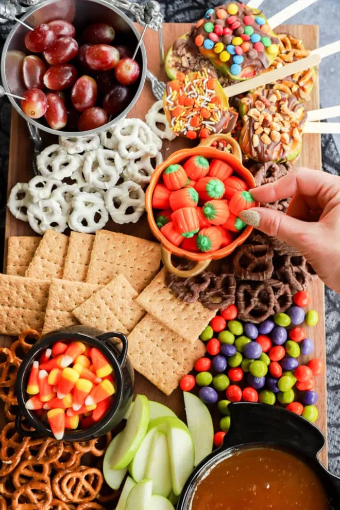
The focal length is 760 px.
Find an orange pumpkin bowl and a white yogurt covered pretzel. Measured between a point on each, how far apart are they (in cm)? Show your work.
Orange pumpkin bowl: pixel (151, 220), depth ≈ 60.5 cm
White yogurt covered pretzel: pixel (125, 202), depth ≈ 64.5 cm
Difference across the image ≈ 2.8 cm
Depth difference = 64.5 − 60.5 = 4.0 cm
Total distance = √(difference across the image² + depth difference²) = √(2.8² + 4.0²) = 4.9 cm
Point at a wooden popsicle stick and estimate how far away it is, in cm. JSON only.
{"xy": [272, 75], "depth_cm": 63.5}
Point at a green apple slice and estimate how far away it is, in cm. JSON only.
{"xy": [199, 426], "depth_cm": 62.8}
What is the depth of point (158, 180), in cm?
62.1
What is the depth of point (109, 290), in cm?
63.3
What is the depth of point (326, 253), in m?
0.565
